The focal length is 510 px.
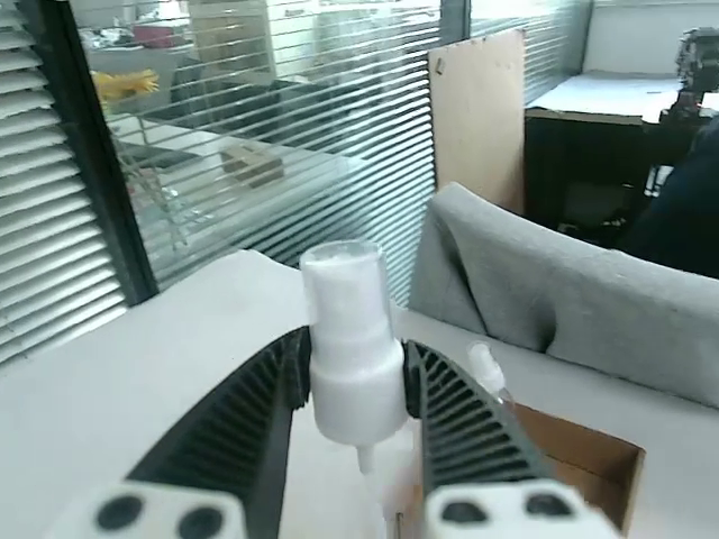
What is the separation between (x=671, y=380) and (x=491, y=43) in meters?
1.00

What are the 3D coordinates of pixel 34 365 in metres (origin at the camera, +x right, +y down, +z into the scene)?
(-0.425, 0.122, 0.647)

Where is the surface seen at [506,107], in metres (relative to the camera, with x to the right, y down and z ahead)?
(0.368, -0.433, 1.350)

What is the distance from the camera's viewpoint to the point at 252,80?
953 mm

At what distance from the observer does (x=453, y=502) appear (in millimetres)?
77

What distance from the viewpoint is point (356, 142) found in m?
1.18

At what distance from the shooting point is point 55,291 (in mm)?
738

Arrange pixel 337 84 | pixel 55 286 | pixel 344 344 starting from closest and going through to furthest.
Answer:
pixel 344 344 < pixel 55 286 < pixel 337 84

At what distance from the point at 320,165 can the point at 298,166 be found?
0.06 metres

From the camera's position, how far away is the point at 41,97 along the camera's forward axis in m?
0.68

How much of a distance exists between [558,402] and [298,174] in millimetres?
735

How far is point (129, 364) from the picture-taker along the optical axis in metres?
0.63

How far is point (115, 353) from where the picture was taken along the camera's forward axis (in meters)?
0.66

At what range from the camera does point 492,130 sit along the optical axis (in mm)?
1332

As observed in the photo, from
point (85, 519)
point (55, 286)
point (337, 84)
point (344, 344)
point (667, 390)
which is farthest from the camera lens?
point (337, 84)

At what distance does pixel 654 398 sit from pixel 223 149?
78.4 centimetres

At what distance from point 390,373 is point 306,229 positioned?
3.336 feet

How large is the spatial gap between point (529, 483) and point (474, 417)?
0.02m

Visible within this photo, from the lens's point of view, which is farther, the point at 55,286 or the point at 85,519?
the point at 55,286

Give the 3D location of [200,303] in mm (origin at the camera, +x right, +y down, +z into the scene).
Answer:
(-242, 49, 735)

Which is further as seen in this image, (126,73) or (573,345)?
(126,73)

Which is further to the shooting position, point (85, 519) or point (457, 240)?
point (457, 240)

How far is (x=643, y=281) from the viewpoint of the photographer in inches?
15.91
